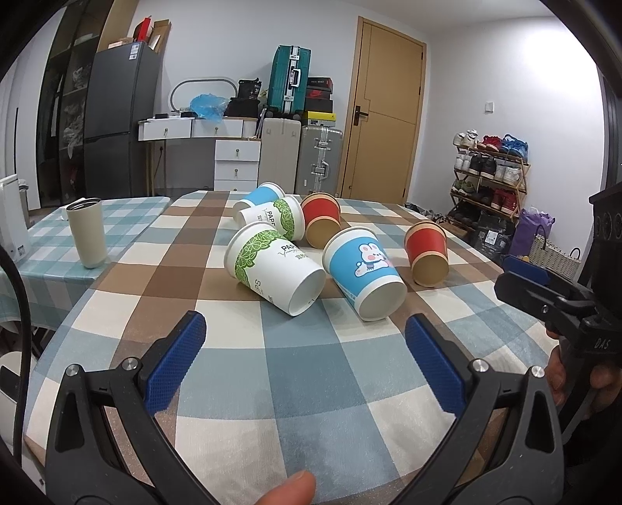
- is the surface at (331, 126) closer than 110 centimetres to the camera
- no
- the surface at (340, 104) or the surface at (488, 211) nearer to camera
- the surface at (488, 211)
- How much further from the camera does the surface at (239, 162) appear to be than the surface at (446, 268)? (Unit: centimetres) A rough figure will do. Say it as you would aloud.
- one hundred forty-three centimetres
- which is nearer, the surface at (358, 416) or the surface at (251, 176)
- the surface at (358, 416)
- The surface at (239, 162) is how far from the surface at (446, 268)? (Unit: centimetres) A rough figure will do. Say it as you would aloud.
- one hundred seventy-two centimetres
